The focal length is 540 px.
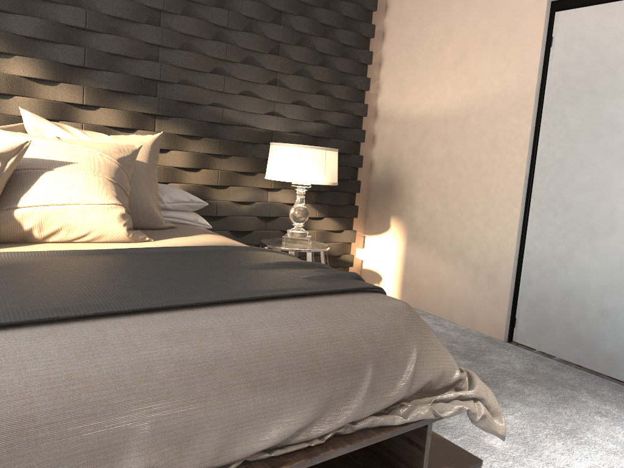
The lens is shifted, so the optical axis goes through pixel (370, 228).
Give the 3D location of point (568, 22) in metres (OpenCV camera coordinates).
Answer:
(1.15, -1.20, 3.12)

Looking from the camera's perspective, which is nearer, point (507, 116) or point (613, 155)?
point (613, 155)

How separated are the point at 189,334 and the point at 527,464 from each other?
1.34 metres

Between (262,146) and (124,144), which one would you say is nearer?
(124,144)

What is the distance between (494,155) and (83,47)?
2452 mm

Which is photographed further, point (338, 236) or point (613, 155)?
point (338, 236)

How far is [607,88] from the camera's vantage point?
2945mm

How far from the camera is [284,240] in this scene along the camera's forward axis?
3.39m

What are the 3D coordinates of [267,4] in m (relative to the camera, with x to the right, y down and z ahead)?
(-0.68, -1.47, 3.53)

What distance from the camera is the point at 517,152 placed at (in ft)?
10.9

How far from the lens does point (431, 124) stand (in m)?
3.88

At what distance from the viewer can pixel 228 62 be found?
3.42 metres

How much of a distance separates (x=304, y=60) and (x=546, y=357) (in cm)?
251

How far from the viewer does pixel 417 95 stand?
13.1 ft

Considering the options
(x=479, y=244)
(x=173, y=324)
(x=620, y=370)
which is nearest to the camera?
(x=173, y=324)

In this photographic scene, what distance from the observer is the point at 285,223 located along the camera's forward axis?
3851mm

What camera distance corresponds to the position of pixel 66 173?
6.61 ft

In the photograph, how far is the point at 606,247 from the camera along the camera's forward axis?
2953mm

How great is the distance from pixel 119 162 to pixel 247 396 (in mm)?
1386

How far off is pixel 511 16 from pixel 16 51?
277cm

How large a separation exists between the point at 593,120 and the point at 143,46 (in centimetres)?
259

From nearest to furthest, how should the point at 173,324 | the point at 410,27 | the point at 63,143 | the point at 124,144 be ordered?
the point at 173,324 < the point at 63,143 < the point at 124,144 < the point at 410,27

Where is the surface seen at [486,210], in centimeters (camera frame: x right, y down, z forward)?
(76, -12, 351)
